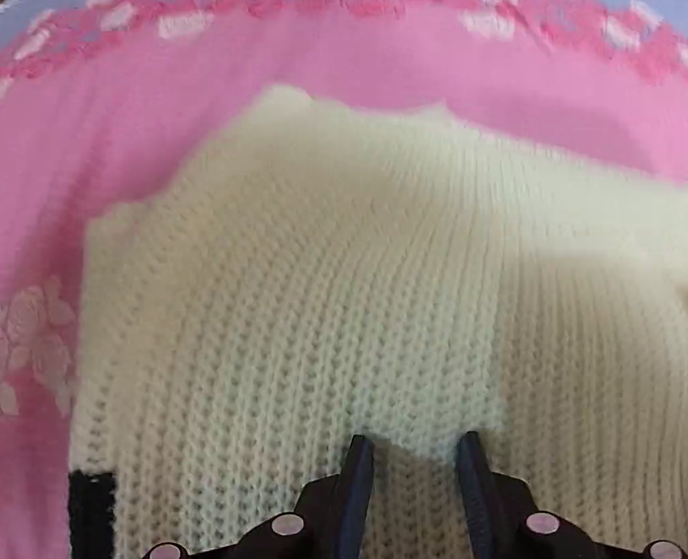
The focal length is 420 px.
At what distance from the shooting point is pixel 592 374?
0.111m

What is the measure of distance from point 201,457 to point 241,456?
0.040 feet

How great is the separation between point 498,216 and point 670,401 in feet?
0.308

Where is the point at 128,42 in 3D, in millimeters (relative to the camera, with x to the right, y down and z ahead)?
(-158, -172, 229)

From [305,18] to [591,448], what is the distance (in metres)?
0.271

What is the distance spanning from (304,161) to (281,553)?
13.2 cm

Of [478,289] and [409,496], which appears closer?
[409,496]

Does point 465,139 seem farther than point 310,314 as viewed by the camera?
Yes

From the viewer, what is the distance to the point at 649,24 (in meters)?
0.253

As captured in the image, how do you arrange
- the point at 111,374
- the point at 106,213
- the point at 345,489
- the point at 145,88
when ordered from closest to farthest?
the point at 345,489 → the point at 111,374 → the point at 106,213 → the point at 145,88

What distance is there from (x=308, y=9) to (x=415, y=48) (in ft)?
0.262

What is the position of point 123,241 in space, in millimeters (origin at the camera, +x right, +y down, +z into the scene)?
(-86, -17, 145)

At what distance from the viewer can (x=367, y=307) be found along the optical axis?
124 mm

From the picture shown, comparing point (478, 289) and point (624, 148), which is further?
point (624, 148)

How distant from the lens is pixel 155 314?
122 mm

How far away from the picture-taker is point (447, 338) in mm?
119

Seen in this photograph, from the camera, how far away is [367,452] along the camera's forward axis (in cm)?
10.0

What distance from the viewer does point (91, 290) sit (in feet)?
0.455

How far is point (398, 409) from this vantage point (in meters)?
0.111

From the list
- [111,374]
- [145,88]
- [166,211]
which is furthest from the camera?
[145,88]

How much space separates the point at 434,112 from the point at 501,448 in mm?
159

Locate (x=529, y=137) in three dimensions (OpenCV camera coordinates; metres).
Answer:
(0.091, -0.076, 0.188)

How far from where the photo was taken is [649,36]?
24.4cm
